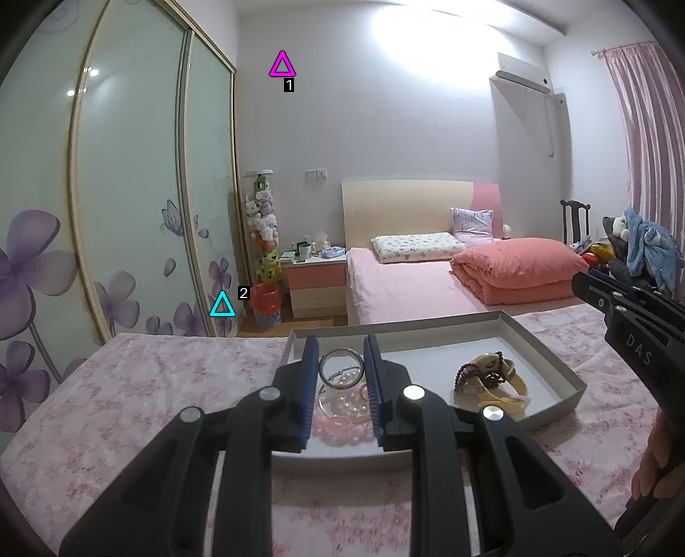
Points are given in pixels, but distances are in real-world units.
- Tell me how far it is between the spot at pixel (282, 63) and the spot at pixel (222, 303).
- 213.5 cm
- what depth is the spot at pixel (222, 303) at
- 169.9 cm
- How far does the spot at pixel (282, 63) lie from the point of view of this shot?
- 173.2 cm
